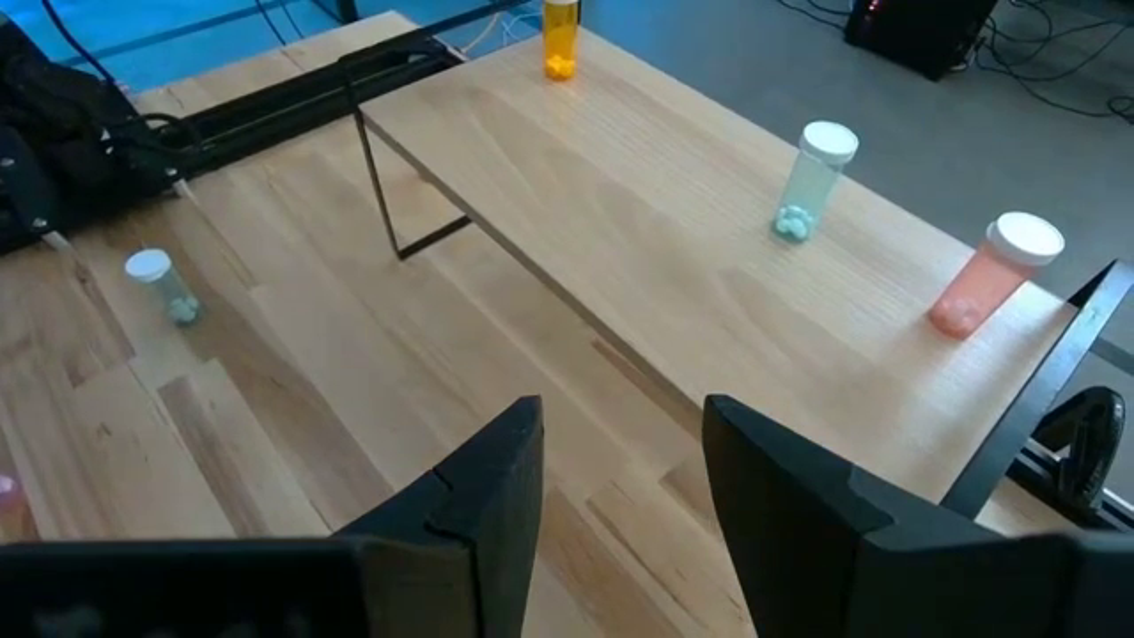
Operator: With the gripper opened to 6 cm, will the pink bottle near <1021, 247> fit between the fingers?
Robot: Yes
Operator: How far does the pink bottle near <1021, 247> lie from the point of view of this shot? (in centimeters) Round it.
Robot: About 24 cm
